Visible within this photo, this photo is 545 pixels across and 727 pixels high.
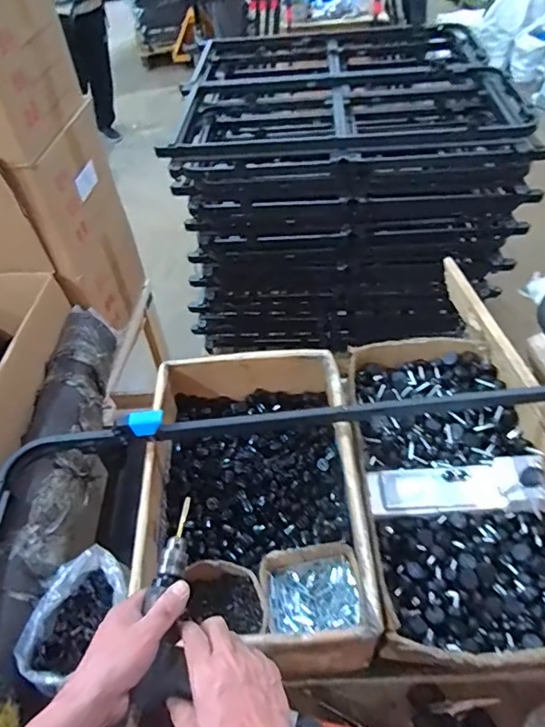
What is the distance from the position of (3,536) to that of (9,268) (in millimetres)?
631

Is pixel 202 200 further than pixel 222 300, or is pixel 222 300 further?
pixel 222 300

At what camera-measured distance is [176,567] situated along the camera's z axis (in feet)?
1.964

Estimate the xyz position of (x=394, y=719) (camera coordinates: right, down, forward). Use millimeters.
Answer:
(190, 554, 791)

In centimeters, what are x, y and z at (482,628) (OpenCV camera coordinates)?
(31.2, 39.4, 75.7)

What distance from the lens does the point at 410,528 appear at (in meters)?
0.866

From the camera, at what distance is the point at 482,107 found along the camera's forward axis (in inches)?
70.36

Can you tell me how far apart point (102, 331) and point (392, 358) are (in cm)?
63.5

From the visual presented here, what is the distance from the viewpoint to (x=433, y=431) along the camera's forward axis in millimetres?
1005

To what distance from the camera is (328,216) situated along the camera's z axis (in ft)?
5.176

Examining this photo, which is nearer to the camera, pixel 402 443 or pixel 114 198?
pixel 402 443

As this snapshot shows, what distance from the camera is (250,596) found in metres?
0.810

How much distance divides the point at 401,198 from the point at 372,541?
3.573ft

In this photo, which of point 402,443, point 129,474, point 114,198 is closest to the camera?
point 402,443

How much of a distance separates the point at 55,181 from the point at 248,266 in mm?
844

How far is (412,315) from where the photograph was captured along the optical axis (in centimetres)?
197.2

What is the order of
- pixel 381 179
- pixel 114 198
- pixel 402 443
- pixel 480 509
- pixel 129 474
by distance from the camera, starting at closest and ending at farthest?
pixel 480 509 < pixel 402 443 < pixel 129 474 < pixel 114 198 < pixel 381 179

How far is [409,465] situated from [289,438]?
0.237 metres

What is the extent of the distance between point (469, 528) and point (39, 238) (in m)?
0.982

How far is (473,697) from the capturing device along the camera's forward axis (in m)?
0.780

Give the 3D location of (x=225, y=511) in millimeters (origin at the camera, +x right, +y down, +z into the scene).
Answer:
(-84, 266, 913)

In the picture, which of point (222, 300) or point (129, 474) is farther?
point (222, 300)

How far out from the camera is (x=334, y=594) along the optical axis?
0.821 meters
